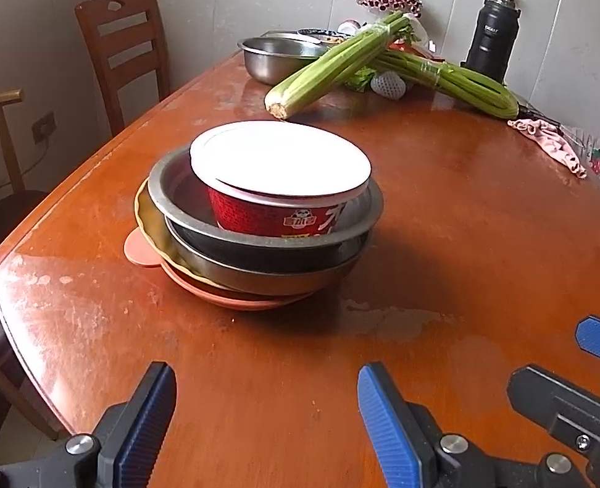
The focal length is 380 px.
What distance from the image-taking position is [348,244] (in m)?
0.211

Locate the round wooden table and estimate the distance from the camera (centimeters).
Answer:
(491, 235), 35.8 centimeters

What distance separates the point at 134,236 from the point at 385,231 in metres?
0.211

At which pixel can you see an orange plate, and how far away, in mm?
[225,294], 208 mm

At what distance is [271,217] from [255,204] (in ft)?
0.036

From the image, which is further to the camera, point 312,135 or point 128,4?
point 128,4

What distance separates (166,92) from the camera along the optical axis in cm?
128.3

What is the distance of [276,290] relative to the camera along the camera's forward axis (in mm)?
202

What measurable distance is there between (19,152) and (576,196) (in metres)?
1.401

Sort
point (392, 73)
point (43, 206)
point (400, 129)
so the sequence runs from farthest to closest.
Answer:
point (392, 73), point (400, 129), point (43, 206)

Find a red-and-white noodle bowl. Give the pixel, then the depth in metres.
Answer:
[281,180], 0.198 metres

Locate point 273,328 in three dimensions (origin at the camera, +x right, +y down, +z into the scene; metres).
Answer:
(-0.017, 0.053, 0.234)

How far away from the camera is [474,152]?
0.524 meters

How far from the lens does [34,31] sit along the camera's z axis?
81.4 cm

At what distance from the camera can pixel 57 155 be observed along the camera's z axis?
3.683 ft

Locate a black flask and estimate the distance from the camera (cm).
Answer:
(491, 31), 68.8 cm

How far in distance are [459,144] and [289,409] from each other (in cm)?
49.2

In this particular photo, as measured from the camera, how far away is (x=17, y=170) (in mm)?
778

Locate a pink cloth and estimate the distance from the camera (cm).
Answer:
[546, 143], 63.3 cm

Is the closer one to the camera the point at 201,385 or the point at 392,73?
the point at 201,385

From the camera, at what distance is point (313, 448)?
0.582 feet

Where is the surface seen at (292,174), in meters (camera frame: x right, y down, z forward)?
(-0.004, -0.038, 0.205)

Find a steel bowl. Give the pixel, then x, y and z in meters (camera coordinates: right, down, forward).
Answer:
(248, 242), at (-0.025, -0.001, 0.180)
